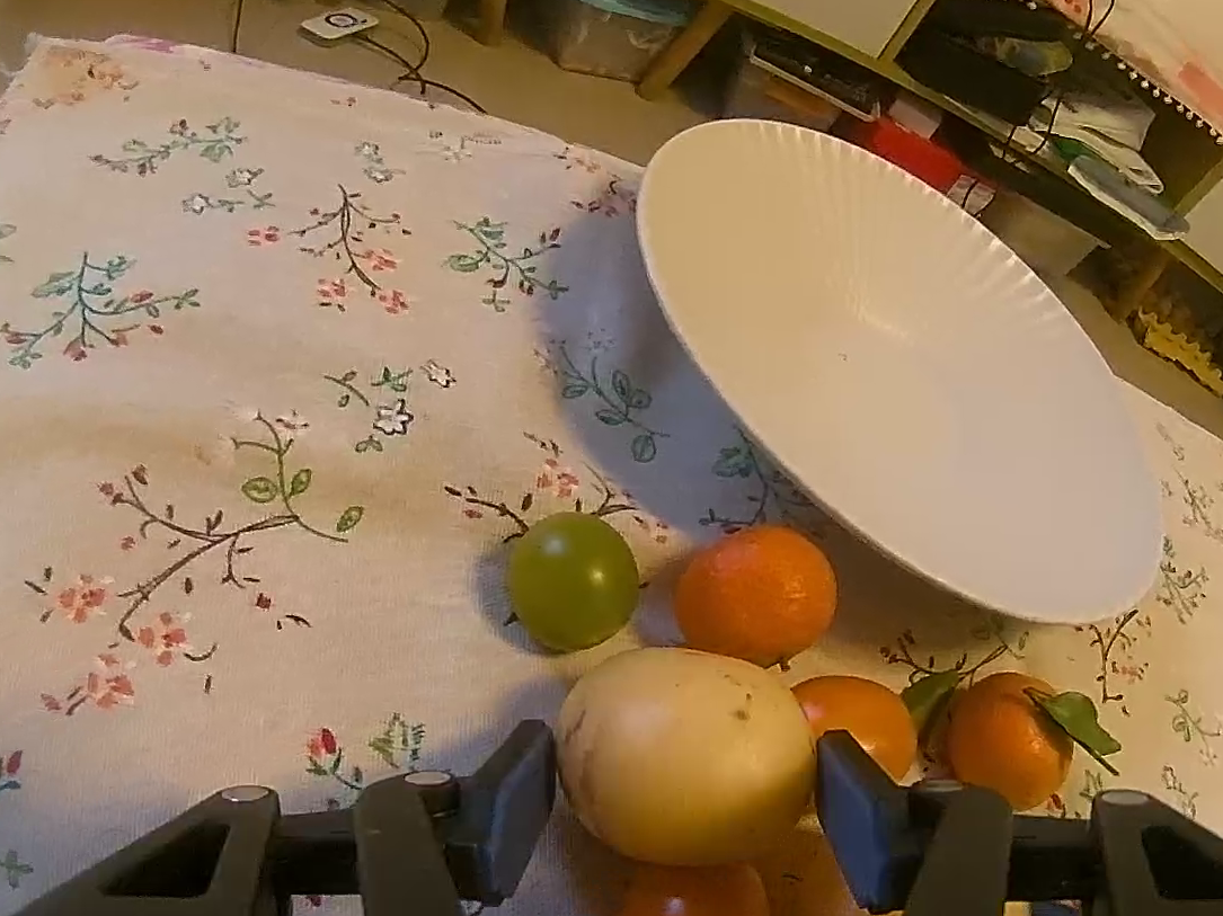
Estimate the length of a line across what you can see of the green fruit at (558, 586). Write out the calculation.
Physical size ≈ 2.9 cm
Opposite edges: (512, 610), (632, 550)
Size in the image = sqrt((632 - 512)^2 + (610 - 550)^2) = 134 px
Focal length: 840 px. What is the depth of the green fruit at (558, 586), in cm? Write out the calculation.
Distance = focal length * physical size / size in the image = 840 * 2.9 / 134 = 18.2 cm
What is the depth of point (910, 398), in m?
0.29
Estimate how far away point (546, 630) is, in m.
0.18
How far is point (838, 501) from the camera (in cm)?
18.9
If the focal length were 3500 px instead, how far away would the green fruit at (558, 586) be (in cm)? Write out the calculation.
Distance = focal length * physical size / size in the image = 3500 * 2.9 / 134 = 75.7 cm
